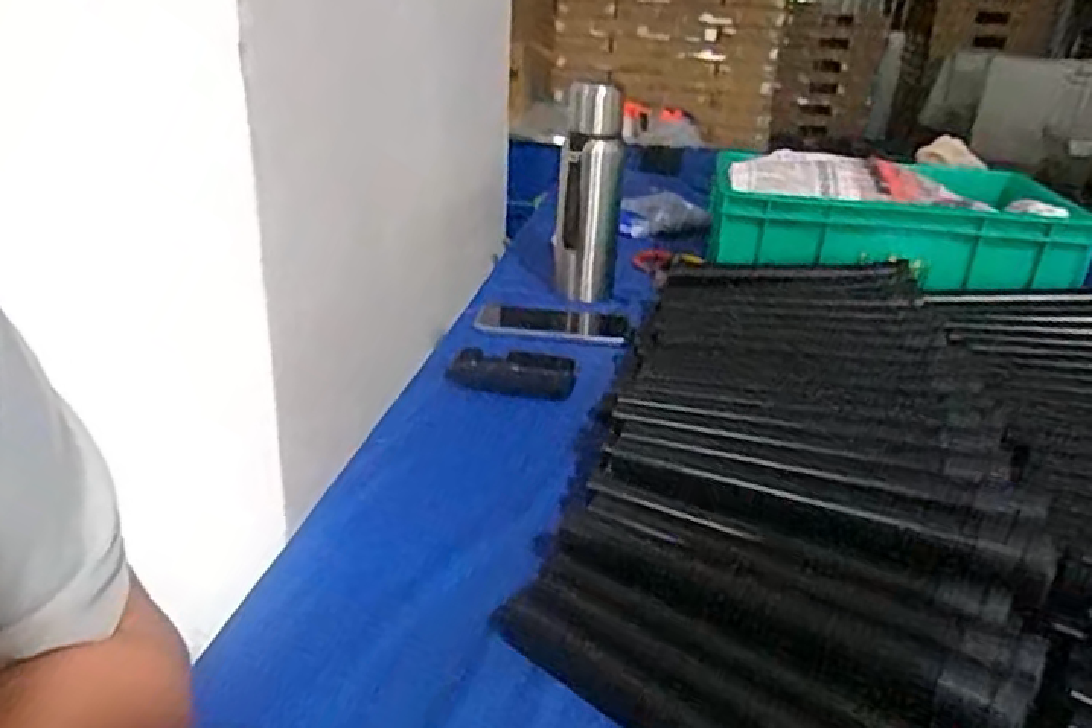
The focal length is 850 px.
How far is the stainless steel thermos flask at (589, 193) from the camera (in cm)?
98.7
